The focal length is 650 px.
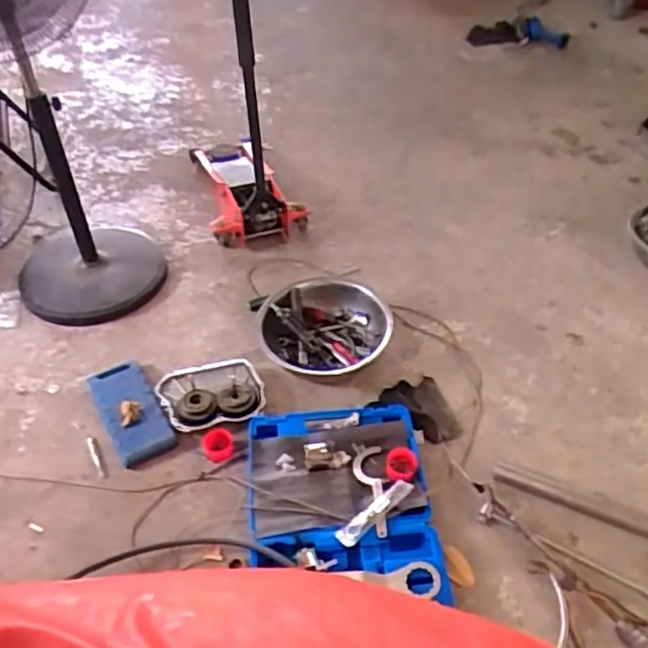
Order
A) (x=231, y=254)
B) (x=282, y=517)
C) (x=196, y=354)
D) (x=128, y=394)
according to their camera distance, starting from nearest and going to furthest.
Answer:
(x=282, y=517) → (x=128, y=394) → (x=196, y=354) → (x=231, y=254)

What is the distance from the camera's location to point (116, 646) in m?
0.448

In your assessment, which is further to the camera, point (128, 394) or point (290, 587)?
point (128, 394)

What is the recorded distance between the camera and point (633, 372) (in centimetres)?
182.1

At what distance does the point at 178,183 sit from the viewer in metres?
2.419

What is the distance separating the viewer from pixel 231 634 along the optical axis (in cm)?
48.1

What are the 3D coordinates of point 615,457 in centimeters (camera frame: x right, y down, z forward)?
(73.8, 33.6, 164.4)

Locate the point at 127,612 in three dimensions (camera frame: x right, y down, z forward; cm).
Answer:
(-15.1, 22.1, 49.8)

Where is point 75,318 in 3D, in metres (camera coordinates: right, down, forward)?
(-0.766, -0.017, 2.002)

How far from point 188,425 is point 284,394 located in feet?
0.933

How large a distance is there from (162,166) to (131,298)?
2.524 feet

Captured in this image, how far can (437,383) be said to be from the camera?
180.1 cm

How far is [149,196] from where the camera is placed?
238.7 centimetres

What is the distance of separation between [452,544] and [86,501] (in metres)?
0.844

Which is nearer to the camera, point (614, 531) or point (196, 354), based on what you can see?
point (614, 531)

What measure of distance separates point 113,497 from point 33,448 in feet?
0.908

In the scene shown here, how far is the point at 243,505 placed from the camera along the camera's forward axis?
4.819 feet

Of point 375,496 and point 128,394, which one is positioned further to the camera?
point 128,394

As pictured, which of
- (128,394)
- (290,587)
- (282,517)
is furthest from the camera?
(128,394)

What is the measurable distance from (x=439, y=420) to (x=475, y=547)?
1.179 ft

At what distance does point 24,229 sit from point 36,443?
85.0cm

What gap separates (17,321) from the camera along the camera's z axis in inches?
78.02

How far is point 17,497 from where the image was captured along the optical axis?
1513 mm
